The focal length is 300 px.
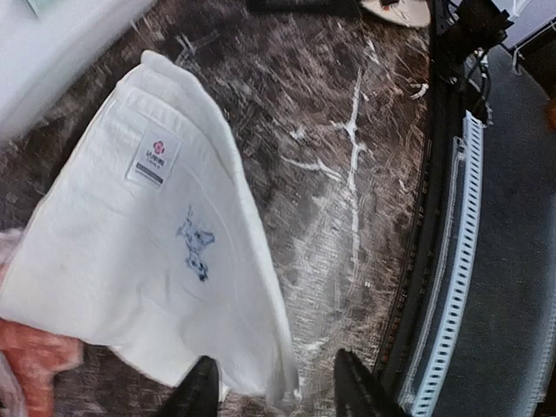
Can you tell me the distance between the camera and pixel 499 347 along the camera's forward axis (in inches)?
13.71

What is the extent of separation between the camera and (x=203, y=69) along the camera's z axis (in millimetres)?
314

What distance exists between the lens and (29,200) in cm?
24.4

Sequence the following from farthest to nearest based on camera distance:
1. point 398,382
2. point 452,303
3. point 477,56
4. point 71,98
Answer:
point 477,56
point 452,303
point 398,382
point 71,98

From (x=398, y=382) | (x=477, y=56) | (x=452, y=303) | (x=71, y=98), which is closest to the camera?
(x=71, y=98)

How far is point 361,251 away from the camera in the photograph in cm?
31.9

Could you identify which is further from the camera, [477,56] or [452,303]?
[477,56]

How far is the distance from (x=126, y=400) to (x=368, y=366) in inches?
10.48

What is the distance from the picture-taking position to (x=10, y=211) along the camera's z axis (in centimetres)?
23.5

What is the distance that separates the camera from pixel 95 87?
0.921ft

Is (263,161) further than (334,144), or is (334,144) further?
(334,144)

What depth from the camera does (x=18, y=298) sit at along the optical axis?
175 mm

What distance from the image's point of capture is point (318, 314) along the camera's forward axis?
0.296 metres

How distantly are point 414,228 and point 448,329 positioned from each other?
15.0 centimetres

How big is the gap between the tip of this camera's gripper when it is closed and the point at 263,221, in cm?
21.2

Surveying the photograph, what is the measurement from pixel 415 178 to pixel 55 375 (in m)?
0.483

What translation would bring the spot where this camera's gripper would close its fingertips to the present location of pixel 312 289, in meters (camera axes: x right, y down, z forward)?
(0.041, 0.029, 0.206)

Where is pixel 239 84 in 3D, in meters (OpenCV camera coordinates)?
(-0.036, -0.143, 0.321)

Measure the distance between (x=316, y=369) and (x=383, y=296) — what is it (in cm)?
11.2

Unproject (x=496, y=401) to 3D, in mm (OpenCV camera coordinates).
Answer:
(387, 329, 332)

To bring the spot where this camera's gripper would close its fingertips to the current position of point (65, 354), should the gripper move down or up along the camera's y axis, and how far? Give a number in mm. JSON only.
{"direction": "down", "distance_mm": 77}

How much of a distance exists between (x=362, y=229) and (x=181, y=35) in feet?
1.055

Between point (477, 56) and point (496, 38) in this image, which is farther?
point (477, 56)

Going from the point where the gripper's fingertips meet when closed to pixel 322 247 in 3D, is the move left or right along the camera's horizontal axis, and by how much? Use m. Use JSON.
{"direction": "right", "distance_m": 0.052}

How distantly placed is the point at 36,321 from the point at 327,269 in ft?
0.929

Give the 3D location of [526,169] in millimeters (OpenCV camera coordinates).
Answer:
(510, -79, 437)

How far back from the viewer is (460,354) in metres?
0.327
